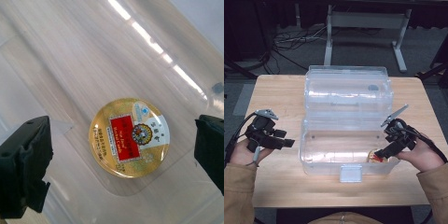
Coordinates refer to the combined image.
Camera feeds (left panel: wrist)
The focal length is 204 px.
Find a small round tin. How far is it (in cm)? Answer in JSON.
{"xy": [129, 136], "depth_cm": 17.4}
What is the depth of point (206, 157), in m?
0.089
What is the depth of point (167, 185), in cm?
19.2
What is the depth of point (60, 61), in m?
0.215
